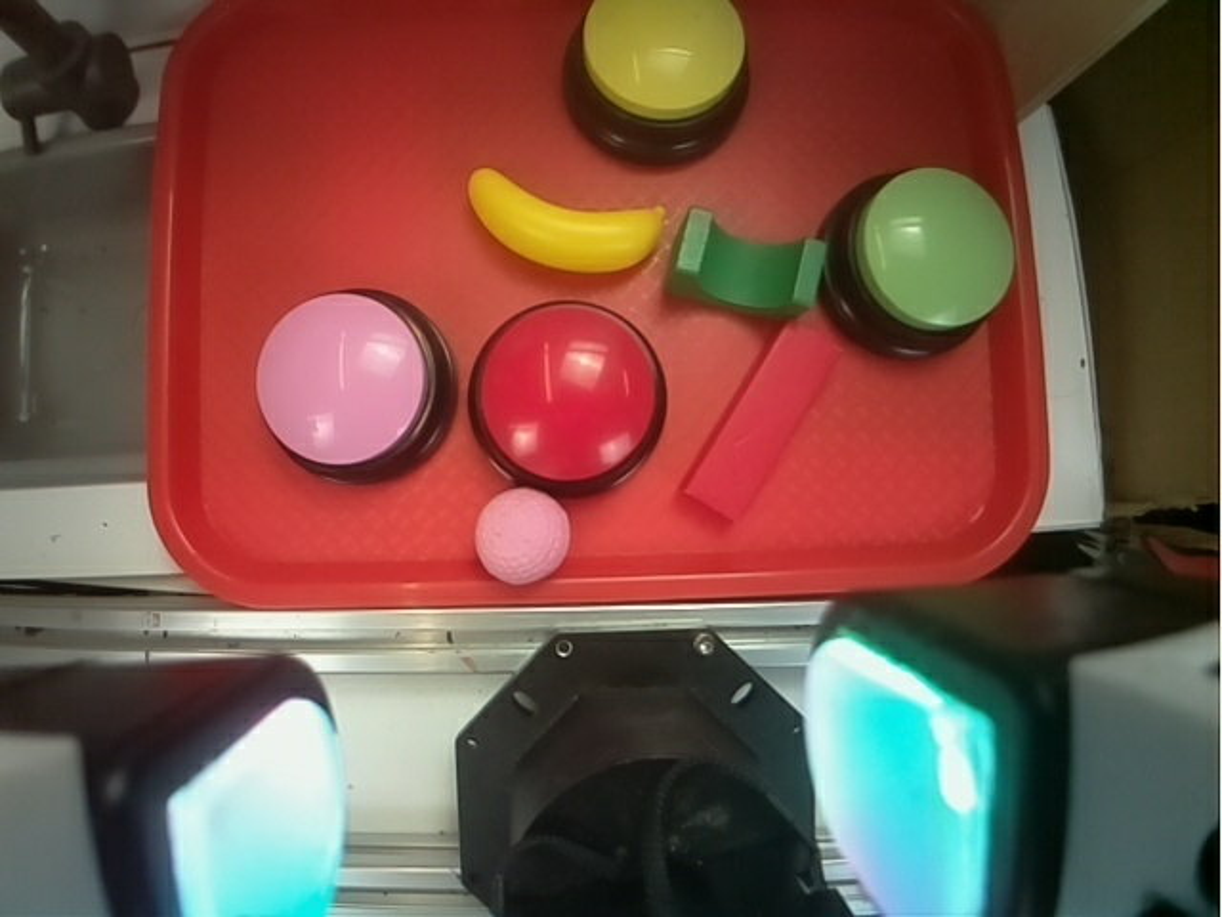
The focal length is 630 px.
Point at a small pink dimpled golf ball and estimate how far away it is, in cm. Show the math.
Position in the image: (520, 533)
Edge pixels: (522, 488), (522, 585)
Size in pixels = 585 − 488 = 97 px
Actual size ≈ 4.0 cm
Depth = focal length × actual size / size in pixels = 630 × 4.0 / 97 = 26.0 cm
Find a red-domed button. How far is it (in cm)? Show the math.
Position in the image: (568, 396)
Edge pixels: (498, 330), (636, 467)
Size in pixels = √((636 − 498)² + (467 − 330)²) = 194 px
Actual size ≈ 8.2 cm
Depth = focal length × actual size / size in pixels = 630 × 8.2 / 194 = 26.6 cm
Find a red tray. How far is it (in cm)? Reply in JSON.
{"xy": [327, 155], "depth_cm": 28.8}
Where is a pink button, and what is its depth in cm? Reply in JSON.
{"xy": [346, 383], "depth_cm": 25.2}
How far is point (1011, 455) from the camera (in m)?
0.286
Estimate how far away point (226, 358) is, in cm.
28.3
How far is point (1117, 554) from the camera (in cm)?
29.4
